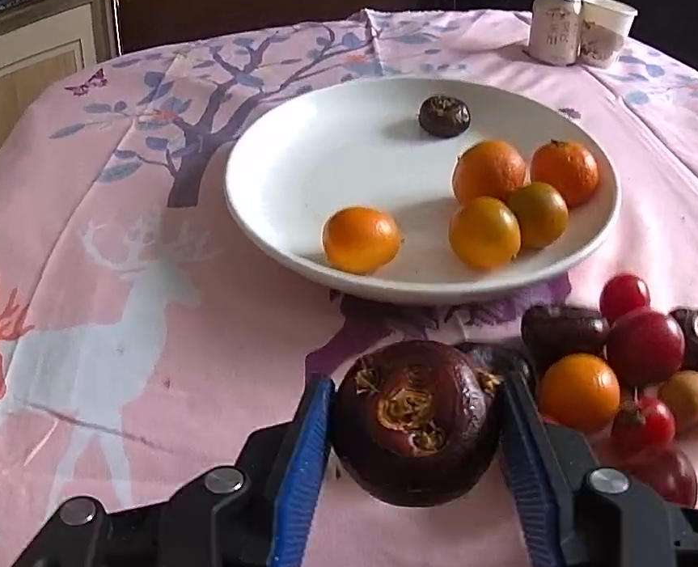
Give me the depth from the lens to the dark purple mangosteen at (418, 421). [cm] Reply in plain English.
The camera sees the dark purple mangosteen at (418, 421) at a depth of 10.5 cm.
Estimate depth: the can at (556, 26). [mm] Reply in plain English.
The can at (556, 26) appears at a camera distance of 502 mm.
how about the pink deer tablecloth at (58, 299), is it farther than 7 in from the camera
yes
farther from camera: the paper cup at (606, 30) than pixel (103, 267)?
yes
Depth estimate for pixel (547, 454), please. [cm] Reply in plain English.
The camera sees pixel (547, 454) at a depth of 8.3 cm.
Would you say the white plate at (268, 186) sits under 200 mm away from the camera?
no
